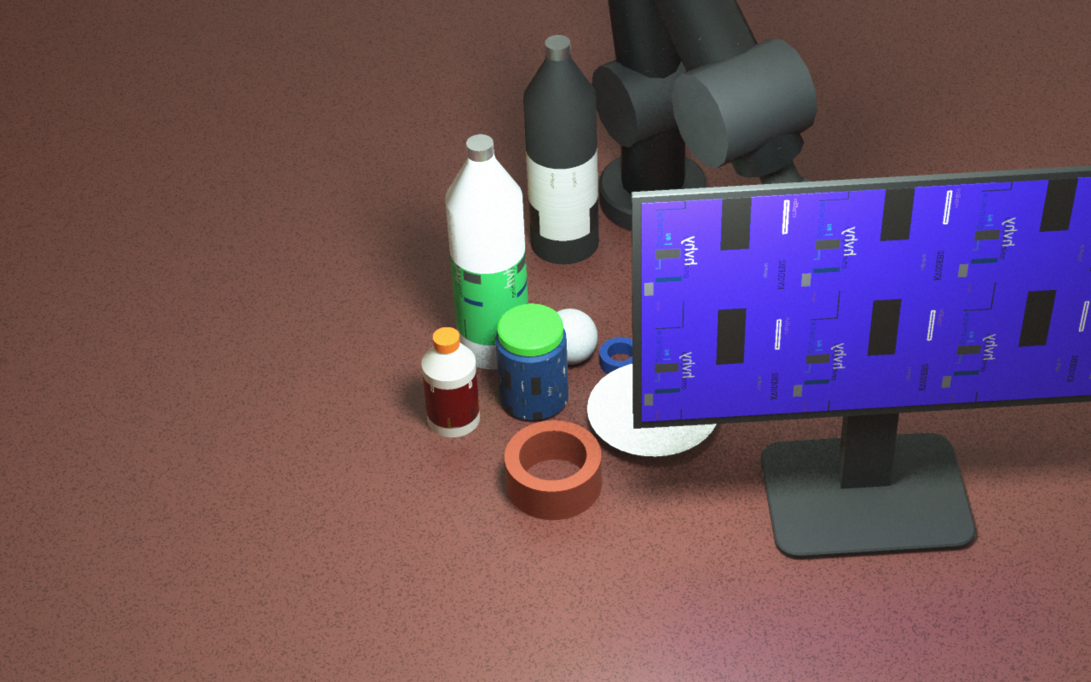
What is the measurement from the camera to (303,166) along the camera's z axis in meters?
2.680

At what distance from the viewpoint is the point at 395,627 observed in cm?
211.0

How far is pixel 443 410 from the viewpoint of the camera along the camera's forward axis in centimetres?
227.8

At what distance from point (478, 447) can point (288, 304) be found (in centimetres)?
35.2

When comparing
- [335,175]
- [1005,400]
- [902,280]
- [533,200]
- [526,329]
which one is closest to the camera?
[902,280]

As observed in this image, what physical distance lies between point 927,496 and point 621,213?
0.580m

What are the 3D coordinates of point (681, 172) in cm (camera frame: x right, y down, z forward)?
(17.5, -21.6, 254.5)

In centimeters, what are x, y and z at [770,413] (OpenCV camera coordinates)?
(23.9, 7.8, 211.2)

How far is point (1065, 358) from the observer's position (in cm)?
207.6

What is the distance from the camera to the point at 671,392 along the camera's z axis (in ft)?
6.831

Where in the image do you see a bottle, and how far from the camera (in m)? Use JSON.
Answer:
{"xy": [562, 158], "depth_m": 2.400}

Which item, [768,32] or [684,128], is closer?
[684,128]

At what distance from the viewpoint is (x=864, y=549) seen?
2.153m

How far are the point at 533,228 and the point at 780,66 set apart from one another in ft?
1.674

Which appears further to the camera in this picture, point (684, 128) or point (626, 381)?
point (626, 381)

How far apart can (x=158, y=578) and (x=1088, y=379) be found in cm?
102.5

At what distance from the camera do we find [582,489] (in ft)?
7.190

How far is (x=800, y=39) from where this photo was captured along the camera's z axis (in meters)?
2.852
